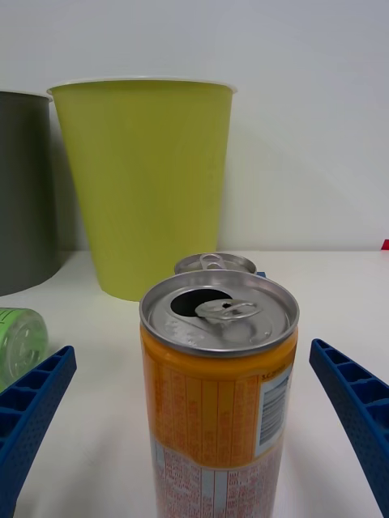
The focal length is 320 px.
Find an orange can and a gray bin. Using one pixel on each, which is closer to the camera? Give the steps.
Orange can: pixel (216, 389), depth ≈ 8.6 cm
Gray bin: pixel (23, 189), depth ≈ 37.0 cm
Depths: 8.6 < 37.0
Closer: orange can
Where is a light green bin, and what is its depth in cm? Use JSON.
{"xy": [145, 181], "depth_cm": 31.2}
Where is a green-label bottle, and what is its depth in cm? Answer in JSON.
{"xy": [17, 341], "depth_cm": 22.7}
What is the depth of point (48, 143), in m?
0.40
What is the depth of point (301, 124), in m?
0.45
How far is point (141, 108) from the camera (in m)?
0.28
